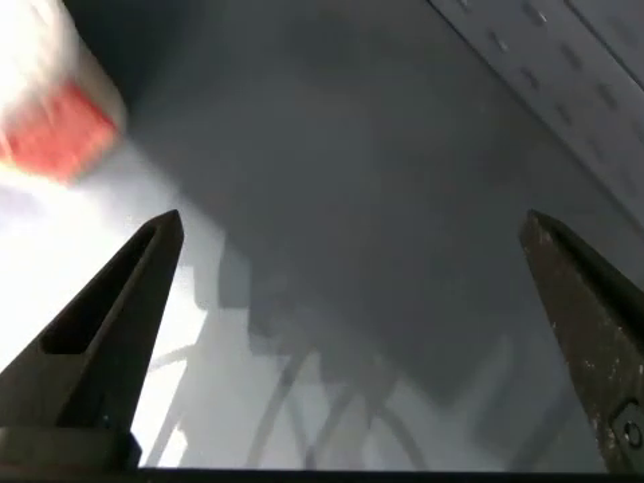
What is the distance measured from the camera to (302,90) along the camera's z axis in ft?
0.653

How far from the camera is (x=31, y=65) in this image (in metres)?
0.116

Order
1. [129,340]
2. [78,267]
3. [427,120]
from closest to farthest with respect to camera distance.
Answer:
1. [129,340]
2. [78,267]
3. [427,120]

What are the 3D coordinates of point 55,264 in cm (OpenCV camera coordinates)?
(-10.8, 1.0, 17.5)

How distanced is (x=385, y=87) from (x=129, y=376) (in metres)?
0.169

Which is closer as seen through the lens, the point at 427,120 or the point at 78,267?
the point at 78,267

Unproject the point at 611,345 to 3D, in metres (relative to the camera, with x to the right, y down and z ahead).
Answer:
(0.056, 0.020, 0.087)

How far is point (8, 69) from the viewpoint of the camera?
0.372ft

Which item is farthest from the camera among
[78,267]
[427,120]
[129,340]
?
[427,120]

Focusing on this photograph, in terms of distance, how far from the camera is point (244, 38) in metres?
0.194

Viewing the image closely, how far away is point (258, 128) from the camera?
0.638 ft

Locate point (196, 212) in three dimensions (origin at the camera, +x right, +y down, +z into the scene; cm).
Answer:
(-5.4, -1.2, 18.8)

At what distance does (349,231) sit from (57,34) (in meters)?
0.130

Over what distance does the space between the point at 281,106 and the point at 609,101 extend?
0.456 ft

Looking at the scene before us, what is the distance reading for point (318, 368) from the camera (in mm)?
198

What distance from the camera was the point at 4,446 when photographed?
0.205ft

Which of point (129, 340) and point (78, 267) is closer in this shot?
point (129, 340)

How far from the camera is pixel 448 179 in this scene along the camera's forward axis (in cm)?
21.4

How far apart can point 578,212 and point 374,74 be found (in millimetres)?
125

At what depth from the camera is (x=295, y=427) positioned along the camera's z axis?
0.638 feet

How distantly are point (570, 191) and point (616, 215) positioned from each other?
2.9cm

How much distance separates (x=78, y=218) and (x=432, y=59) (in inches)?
6.85
